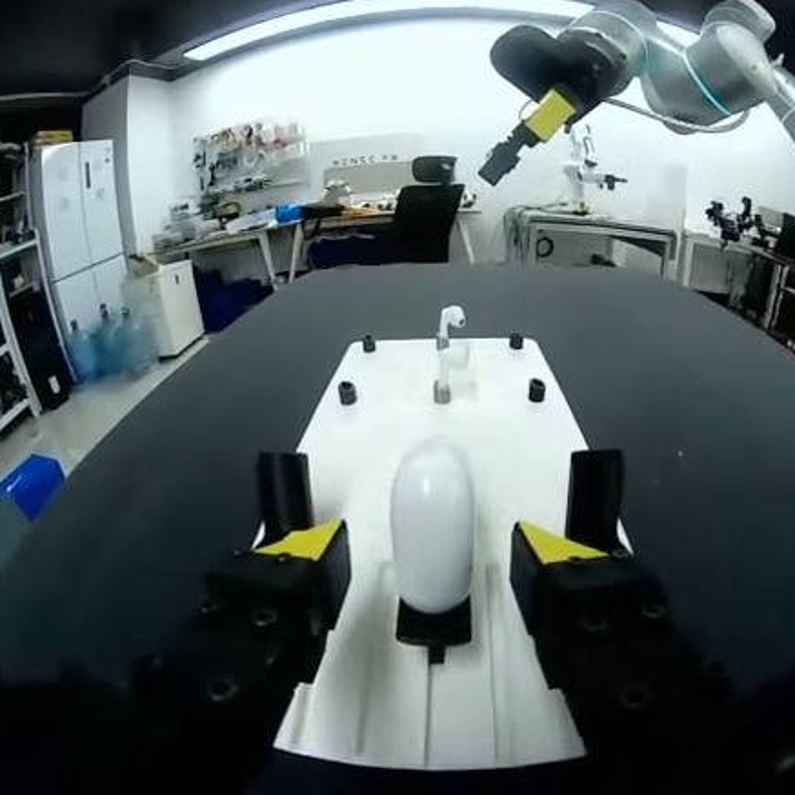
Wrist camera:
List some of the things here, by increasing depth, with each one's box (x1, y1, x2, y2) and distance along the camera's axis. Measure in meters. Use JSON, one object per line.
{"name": "white rectangular board", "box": [275, 338, 586, 770], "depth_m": 0.088}
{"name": "white egg-shaped object", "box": [391, 437, 475, 613], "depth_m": 0.095}
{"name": "black cylindrical knob", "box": [257, 453, 315, 544], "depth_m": 0.133}
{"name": "black office chair", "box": [380, 156, 464, 264], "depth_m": 1.950}
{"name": "white cabinet", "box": [122, 262, 204, 357], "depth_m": 2.070}
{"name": "white desk", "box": [155, 209, 480, 287], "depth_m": 2.392}

